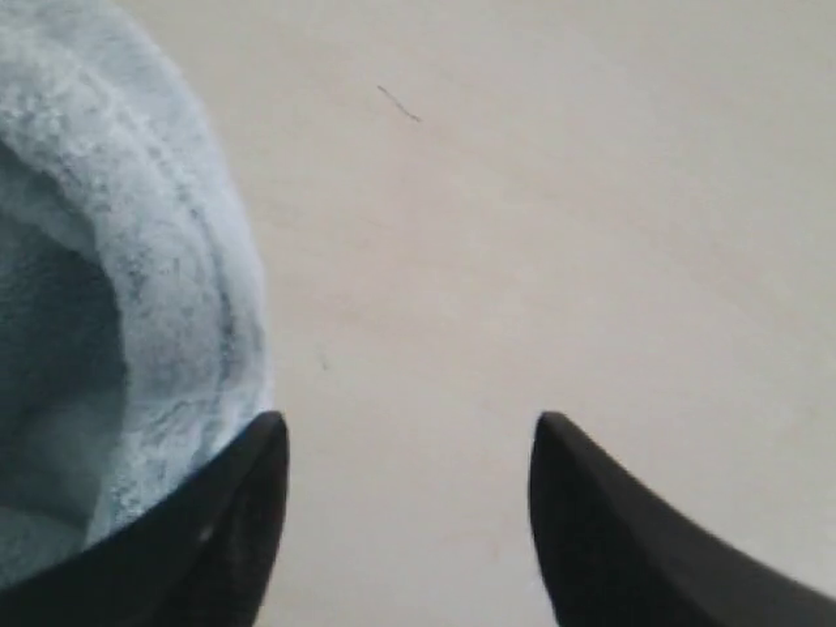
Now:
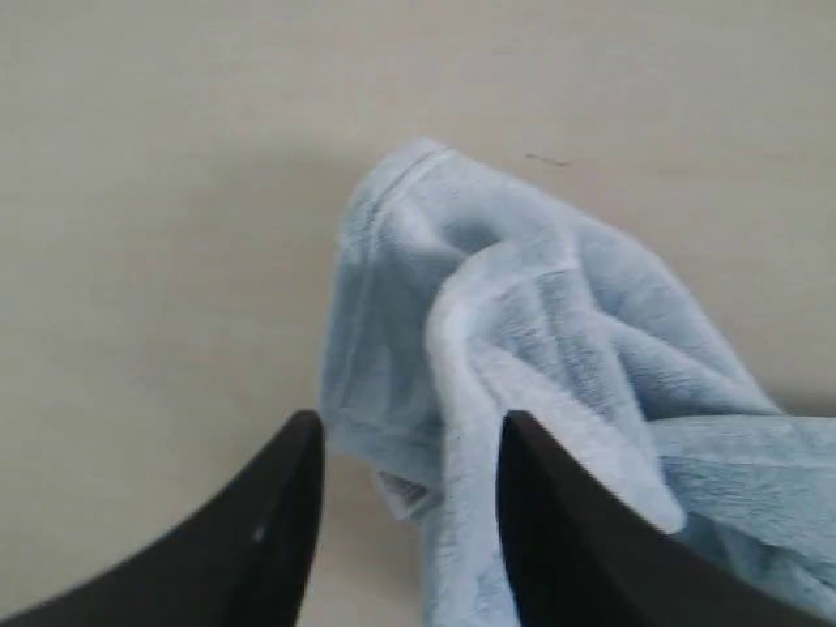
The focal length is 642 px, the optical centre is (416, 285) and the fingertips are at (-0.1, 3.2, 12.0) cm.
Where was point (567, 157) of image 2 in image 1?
[422, 113]
